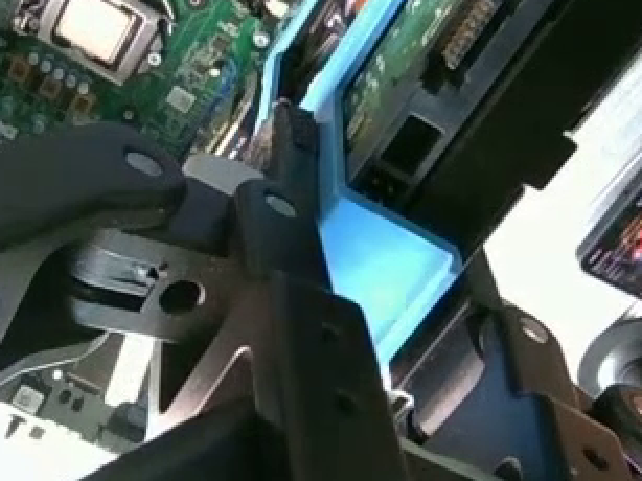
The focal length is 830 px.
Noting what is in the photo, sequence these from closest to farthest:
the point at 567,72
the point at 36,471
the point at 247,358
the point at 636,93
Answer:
the point at 247,358
the point at 567,72
the point at 36,471
the point at 636,93

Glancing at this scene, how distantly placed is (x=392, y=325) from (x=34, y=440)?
280mm

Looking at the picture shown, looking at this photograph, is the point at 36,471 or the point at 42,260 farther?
the point at 36,471

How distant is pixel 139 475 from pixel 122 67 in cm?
38.9

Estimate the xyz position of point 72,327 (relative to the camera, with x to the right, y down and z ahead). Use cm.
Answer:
(-3.1, 1.1, 10.3)

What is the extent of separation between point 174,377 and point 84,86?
358 mm

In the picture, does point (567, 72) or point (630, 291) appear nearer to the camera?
point (567, 72)

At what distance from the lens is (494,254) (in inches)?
20.23

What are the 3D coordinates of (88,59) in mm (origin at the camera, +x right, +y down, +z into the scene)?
(-121, -94, 430)

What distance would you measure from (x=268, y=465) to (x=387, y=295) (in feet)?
0.193

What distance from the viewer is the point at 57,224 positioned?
0.300 ft

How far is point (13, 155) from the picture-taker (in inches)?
3.80

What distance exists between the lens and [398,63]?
0.449 ft

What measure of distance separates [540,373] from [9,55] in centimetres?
39.1

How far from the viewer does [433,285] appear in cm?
13.1

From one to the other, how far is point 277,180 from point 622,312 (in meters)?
0.458

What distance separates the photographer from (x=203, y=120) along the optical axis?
451 millimetres

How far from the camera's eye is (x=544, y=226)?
505 mm

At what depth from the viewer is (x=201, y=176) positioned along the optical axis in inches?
4.78

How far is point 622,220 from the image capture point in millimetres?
487

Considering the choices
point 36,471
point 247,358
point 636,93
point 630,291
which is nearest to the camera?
point 247,358

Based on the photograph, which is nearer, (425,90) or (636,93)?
(425,90)

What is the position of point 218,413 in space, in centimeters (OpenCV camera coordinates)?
(-1.0, 1.7, 8.3)
